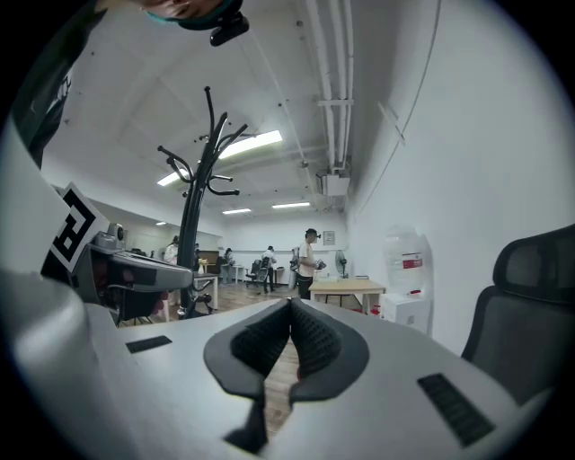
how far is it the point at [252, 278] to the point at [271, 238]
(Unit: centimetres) About 196.1 centimetres apart.
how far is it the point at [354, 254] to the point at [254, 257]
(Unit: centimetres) About 426.6 centimetres apart.
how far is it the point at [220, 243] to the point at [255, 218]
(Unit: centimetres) About 208.7 centimetres apart.
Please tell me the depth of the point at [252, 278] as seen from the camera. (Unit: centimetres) Depth: 562.5 centimetres.
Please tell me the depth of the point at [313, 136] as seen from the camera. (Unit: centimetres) 255.4 centimetres or so.
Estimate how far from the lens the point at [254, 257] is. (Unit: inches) Roughly 239.1 inches.
